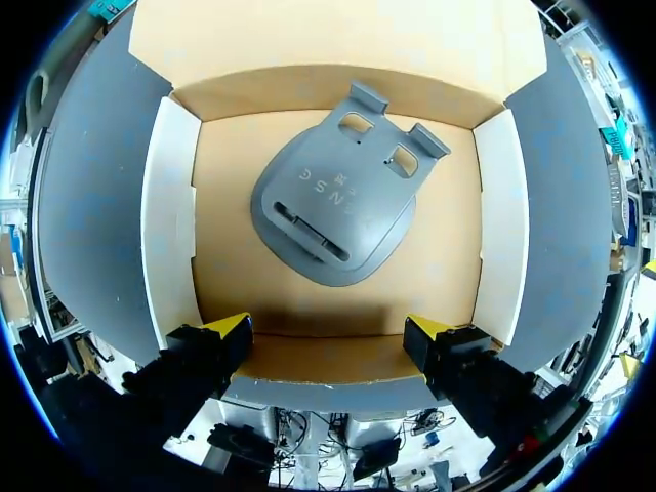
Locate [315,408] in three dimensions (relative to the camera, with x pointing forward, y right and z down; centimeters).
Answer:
(12.4, -1.1, 12.4)

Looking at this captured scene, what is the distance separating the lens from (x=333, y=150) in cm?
8.6

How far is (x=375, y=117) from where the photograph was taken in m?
0.085

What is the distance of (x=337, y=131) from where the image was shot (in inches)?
3.36

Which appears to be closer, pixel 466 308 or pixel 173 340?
pixel 173 340

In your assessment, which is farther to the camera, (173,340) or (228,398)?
(228,398)

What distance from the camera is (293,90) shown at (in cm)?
8.8

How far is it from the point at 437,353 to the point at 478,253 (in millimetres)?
82

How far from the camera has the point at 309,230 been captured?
91 millimetres

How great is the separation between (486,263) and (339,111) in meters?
0.122

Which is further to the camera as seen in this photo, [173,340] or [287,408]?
[287,408]

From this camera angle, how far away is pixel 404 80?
0.075 metres

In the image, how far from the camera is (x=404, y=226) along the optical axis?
0.352 feet

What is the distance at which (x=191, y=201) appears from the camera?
110 mm

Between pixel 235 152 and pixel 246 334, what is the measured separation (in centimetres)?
10.0

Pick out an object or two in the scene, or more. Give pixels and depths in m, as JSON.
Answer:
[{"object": "grey stand", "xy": [333, 219], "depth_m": 0.088}]

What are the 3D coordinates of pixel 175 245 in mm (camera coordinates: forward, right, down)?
(98, -85, 3)
